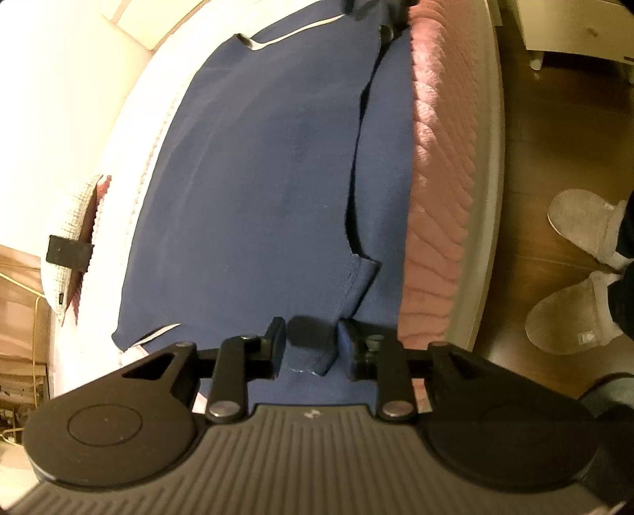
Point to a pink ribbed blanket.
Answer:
(436,197)

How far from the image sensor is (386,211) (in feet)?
0.455

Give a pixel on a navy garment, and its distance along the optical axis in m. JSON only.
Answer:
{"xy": [258, 178], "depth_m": 0.188}

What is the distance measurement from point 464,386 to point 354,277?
0.080 m

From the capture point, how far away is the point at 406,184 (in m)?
0.135

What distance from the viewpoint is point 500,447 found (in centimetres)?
4.1

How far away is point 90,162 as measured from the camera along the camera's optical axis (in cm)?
102.9

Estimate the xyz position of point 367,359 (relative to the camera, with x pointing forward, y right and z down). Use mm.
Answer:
(97, 19, 37)

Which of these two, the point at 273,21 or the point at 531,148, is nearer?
the point at 273,21

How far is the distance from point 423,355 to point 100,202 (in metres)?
0.801

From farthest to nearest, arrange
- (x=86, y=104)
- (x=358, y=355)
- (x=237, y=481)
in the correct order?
(x=86, y=104) > (x=358, y=355) > (x=237, y=481)

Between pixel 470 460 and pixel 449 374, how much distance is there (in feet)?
0.109

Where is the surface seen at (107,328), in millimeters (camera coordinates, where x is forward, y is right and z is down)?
(382, -335, 122)

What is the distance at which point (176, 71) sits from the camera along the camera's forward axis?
0.515m

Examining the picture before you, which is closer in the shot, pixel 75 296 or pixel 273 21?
pixel 273 21

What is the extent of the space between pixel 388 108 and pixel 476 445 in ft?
0.533

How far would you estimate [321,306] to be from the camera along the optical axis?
0.473 ft

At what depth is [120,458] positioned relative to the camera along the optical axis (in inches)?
1.45

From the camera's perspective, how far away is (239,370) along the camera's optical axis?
0.260 feet
